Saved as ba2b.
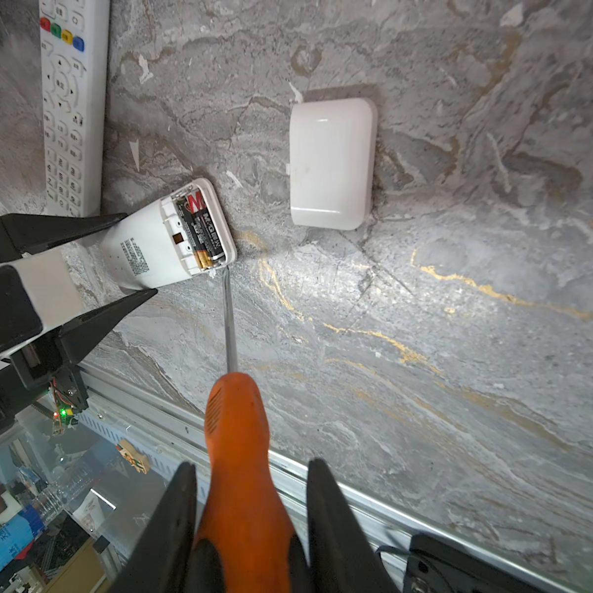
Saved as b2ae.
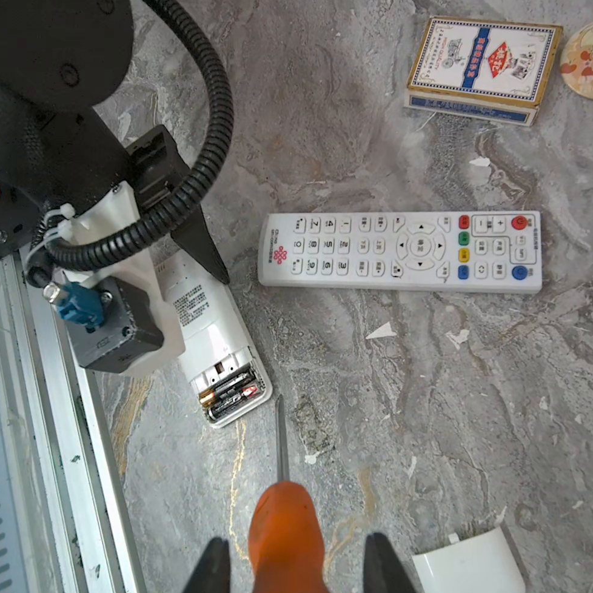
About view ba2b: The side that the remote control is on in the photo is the left.
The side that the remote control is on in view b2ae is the right.
